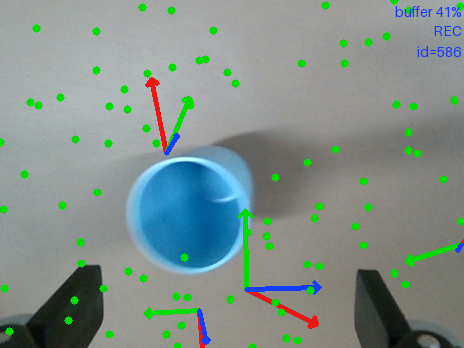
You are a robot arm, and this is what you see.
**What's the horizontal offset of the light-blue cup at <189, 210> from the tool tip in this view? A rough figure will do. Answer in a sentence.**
In the left-right direction, the light-blue cup at <189, 210> is displaced from the claw by 5 cm to the left.

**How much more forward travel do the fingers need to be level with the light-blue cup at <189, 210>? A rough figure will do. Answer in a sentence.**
The light-blue cup at <189, 210> lies ahead of the gripper tips, along the gripper axis, by 20 cm.

